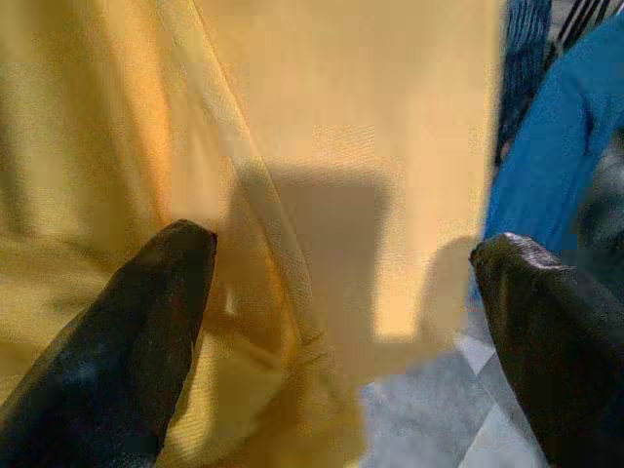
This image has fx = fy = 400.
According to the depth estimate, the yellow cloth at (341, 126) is 4 inches from the camera.
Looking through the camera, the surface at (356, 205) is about 4 inches away.
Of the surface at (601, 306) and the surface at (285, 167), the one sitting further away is the surface at (285, 167).
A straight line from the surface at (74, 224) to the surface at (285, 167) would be 2 inches long.
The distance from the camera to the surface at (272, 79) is 4 inches.
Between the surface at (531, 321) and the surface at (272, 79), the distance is 3 inches.
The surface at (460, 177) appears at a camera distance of 4 inches.
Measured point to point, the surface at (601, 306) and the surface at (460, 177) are 2 inches apart.
